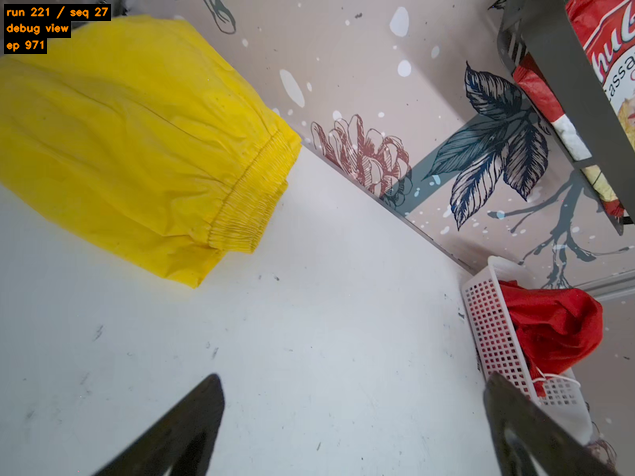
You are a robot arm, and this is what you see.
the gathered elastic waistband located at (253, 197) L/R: left
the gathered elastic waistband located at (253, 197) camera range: 35.0 centimetres
